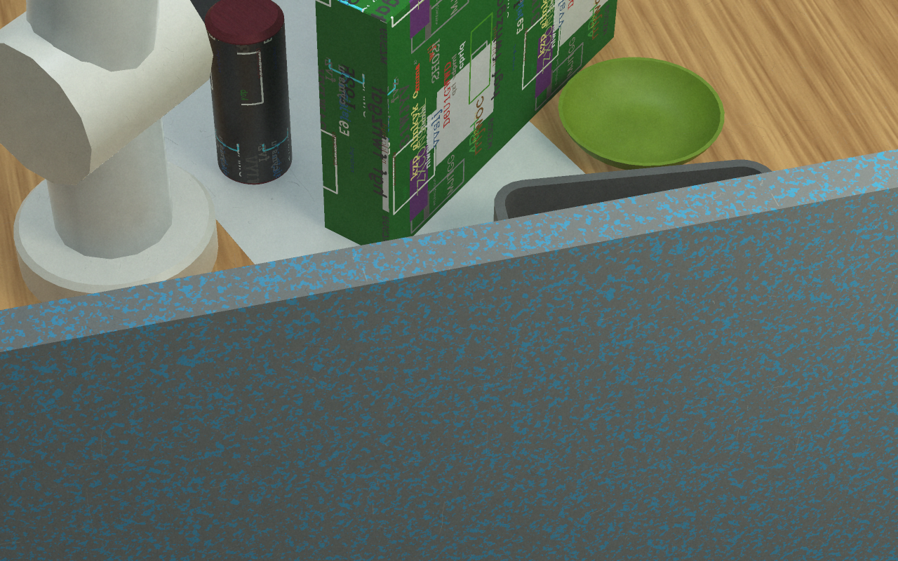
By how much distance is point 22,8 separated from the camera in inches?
59.71

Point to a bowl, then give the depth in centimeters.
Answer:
[640,113], 143.5 centimeters

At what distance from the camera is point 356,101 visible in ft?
4.09

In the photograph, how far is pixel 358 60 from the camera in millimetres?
1220

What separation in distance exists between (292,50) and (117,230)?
28.3 cm

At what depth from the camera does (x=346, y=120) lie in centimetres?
126.4

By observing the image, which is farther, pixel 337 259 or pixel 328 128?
pixel 328 128

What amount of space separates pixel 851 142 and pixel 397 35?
0.40m

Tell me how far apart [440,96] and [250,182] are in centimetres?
16.7

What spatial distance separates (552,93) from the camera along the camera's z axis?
4.746 ft

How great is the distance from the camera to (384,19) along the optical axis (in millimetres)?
1184

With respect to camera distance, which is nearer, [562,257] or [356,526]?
[562,257]

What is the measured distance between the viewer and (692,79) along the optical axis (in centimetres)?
142.9

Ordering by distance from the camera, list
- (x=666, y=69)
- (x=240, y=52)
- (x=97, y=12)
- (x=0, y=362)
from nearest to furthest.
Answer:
(x=0, y=362) → (x=97, y=12) → (x=240, y=52) → (x=666, y=69)

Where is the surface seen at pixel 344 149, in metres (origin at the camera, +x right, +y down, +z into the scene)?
(-0.069, -0.087, 1.283)

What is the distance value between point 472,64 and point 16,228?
0.32m

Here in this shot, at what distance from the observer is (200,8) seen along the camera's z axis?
150.6cm

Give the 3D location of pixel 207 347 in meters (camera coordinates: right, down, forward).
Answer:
(-0.086, 0.024, 0.697)
